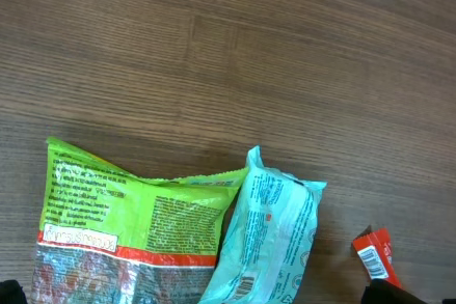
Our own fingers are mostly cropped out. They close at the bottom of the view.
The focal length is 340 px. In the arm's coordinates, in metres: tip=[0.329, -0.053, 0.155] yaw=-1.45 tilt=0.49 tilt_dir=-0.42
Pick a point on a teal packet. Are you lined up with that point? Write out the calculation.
Teal packet: at (259, 273)
Where the gripper would land: (140, 221)
Error right in the picture ≈ 0.086 m
Error up in the picture ≈ -0.041 m
Picture right, in the arm's axes = (cos(yaw), sin(yaw)) = (cos(-1.45), sin(-1.45)) = (0.121, -0.993)
Picture up, in the arm's axes = (-sin(yaw), cos(yaw)) = (0.993, 0.121)
Move = error right × picture right + error up × picture up = 0.086 × (0.121, -0.993) + (-0.041) × (0.993, 0.121) = (-0.030, -0.090) m
New position = tip + move = (0.329, -0.053) + (-0.030, -0.090) = (0.299, -0.143) m
Distance to move = √((-0.030)² + (-0.090)²) = 0.095 m
Lined up (within 0.02 m)? 0.095 ≥ 0.02, so no
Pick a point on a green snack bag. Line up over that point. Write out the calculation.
Green snack bag: at (129, 229)
Where the gripper would land: (140, 221)
Error right in the picture ≈ -0.008 m
Error up in the picture ≈ -0.006 m
Picture right, in the arm's axes = (cos(yaw), sin(yaw)) = (cos(-1.45), sin(-1.45)) = (0.121, -0.993)
Picture up, in the arm's axes = (-sin(yaw), cos(yaw)) = (0.993, 0.121)
Move = error right × picture right + error up × picture up = -0.008 × (0.121, -0.993) + (-0.006) × (0.993, 0.121) = (-0.007, 0.007) m
New position = tip + move = (0.329, -0.053) + (-0.007, 0.007) = (0.322, -0.046) m
Distance to move = √((-0.007)² + 0.007²) = 0.010 m
Lined up to begin with (within 0.02 m)? 0.010 < 0.02, so yes
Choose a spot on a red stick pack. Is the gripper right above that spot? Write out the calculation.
Red stick pack: at (372, 245)
Where the gripper would land: (140, 221)
Error right in the picture ≈ 0.220 m
Error up in the picture ≈ -0.035 m
Picture right, in the arm's axes = (cos(yaw), sin(yaw)) = (cos(-1.45), sin(-1.45)) = (0.121, -0.993)
Picture up, in the arm's axes = (-sin(yaw), cos(yaw)) = (0.993, 0.121)
Move = error right × picture right + error up × picture up = 0.220 × (0.121, -0.993) + (-0.035) × (0.993, 0.121) = (-0.008, -0.223) m
New position = tip + move = (0.329, -0.053) + (-0.008, -0.223) = (0.321, -0.276) m
Distance to move = √((-0.008)² + (-0.223)²) = 0.223 m
Lined up (within 0.02 m)? 0.223 ≥ 0.02, so no
